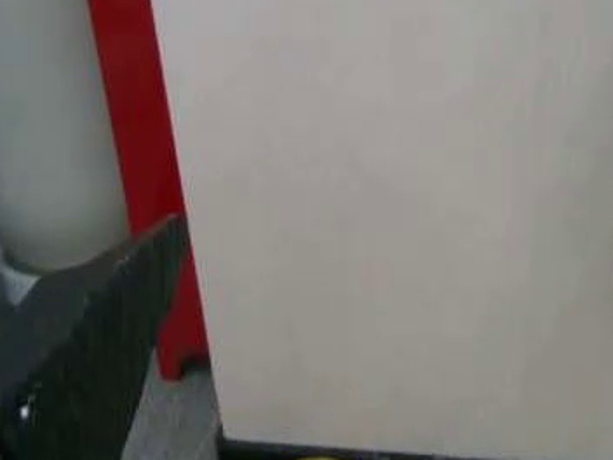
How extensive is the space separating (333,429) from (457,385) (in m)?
0.14

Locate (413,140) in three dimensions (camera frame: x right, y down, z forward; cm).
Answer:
(9.5, -5.8, 48.4)

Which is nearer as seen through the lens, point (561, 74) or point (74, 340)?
point (74, 340)

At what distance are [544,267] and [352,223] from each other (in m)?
0.17

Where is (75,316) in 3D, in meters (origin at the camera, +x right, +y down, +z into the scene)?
(-0.036, 0.010, 0.091)

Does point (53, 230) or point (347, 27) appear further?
point (53, 230)

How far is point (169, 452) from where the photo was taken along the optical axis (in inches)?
28.79

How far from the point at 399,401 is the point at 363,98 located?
236mm

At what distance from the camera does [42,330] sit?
0.09 metres

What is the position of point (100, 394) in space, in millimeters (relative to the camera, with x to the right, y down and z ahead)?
(-33, 20, 94)

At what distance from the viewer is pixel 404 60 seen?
46.6 centimetres

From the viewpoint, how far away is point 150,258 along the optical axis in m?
0.11

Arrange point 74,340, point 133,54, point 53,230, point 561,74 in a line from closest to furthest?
1. point 74,340
2. point 561,74
3. point 133,54
4. point 53,230

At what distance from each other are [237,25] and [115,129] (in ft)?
0.96

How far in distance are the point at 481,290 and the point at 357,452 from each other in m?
0.20

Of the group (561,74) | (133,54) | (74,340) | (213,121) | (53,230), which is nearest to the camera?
(74,340)

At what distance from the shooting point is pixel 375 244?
0.52 meters

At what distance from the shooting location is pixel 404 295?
53.0 centimetres

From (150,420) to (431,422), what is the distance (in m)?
0.41

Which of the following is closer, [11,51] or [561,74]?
[561,74]

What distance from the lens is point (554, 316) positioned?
491 mm

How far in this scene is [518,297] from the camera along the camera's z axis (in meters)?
0.50

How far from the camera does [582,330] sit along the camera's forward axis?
48.7cm
